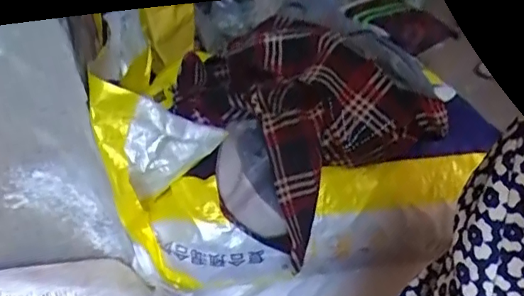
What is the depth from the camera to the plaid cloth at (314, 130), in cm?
54.9
